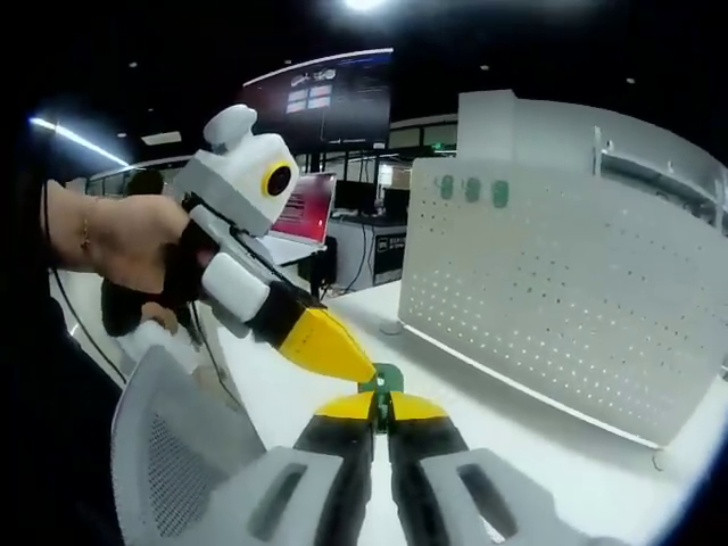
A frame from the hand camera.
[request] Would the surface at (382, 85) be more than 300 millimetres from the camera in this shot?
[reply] Yes
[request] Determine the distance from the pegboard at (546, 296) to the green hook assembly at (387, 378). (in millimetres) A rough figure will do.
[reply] 310 millimetres
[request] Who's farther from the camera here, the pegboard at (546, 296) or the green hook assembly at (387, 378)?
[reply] The pegboard
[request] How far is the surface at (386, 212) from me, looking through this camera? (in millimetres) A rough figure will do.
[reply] 3416 millimetres
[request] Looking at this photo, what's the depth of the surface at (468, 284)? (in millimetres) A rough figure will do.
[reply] 410 millimetres
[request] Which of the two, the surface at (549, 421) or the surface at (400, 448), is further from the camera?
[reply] The surface at (549, 421)
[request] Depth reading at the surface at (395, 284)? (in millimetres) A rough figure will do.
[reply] 810 millimetres
